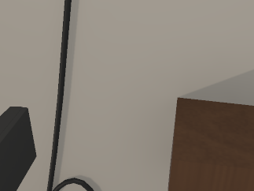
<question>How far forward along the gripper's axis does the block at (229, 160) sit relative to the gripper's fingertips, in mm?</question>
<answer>14 mm</answer>
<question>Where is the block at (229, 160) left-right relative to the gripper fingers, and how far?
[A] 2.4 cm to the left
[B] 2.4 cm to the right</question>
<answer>[B] 2.4 cm to the right</answer>
